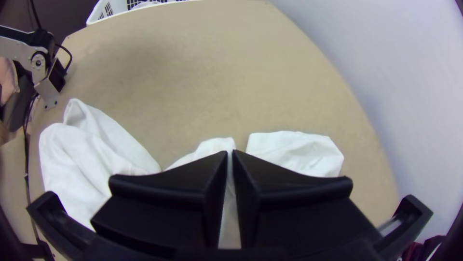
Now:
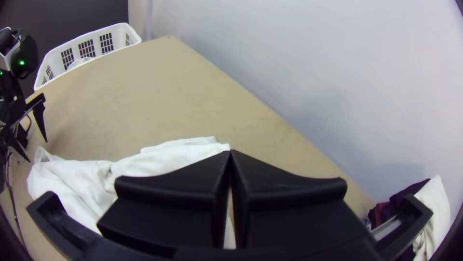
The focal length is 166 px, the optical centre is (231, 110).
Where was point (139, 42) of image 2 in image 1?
out of view
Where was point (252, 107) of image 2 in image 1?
[356, 113]
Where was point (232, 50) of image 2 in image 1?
[341, 43]
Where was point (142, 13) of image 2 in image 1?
out of view
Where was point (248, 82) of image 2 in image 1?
[349, 82]
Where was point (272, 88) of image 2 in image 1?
[372, 98]
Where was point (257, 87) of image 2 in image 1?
[357, 91]
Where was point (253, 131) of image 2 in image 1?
[357, 141]
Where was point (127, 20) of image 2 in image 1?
out of view
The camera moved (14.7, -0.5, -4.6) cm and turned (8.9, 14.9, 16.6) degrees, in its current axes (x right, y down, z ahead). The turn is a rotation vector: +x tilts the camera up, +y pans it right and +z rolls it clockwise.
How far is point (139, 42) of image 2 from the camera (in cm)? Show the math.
In image 1: out of view, so can't triangulate
Depth by eye ≈ 57.9 cm
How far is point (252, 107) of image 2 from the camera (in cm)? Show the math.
In image 1: (356, 113)
Lens distortion: too large to triangulate
Depth by eye ≈ 41.4 cm
